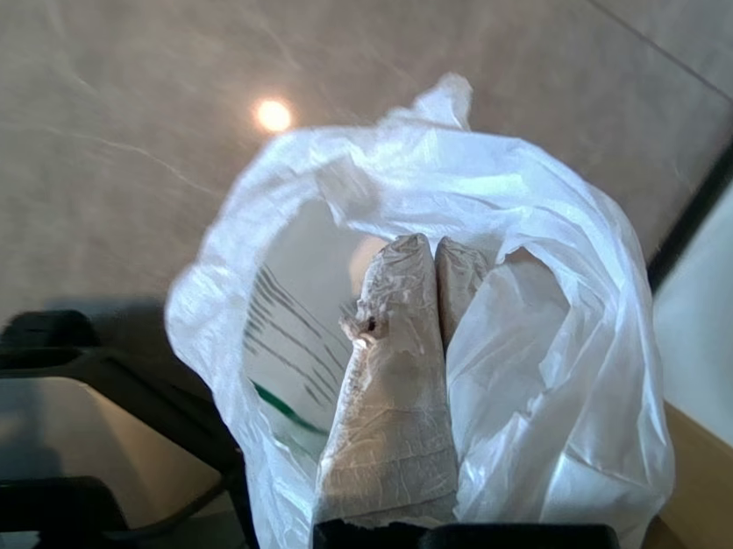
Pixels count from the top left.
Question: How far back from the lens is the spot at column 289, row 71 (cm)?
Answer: 68.2 centimetres

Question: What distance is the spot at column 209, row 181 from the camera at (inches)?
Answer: 27.5 inches

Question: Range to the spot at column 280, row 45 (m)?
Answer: 0.677 metres

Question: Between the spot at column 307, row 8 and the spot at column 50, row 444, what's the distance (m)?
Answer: 0.533 metres

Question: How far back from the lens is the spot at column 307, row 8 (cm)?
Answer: 67.2 centimetres

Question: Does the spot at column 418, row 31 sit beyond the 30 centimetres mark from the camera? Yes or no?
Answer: yes

